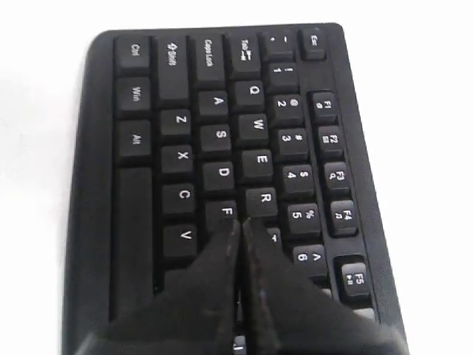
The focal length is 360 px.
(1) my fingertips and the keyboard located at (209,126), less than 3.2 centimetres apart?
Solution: no
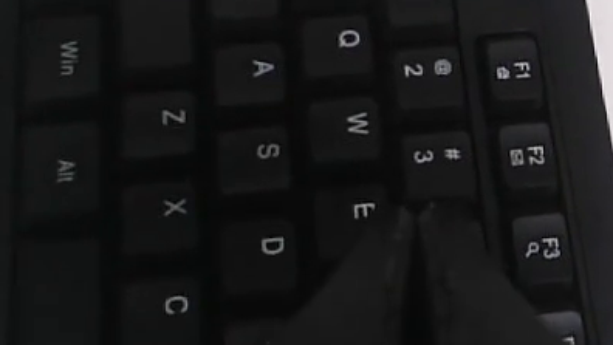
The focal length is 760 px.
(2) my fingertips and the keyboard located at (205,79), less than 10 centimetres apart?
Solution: yes
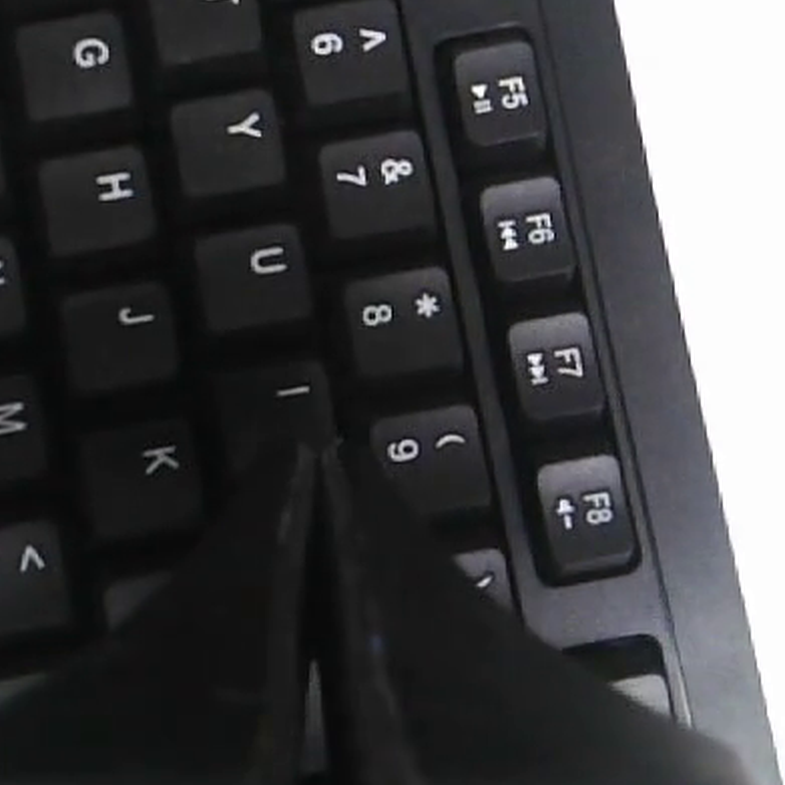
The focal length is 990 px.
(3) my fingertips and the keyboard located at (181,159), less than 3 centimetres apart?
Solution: no
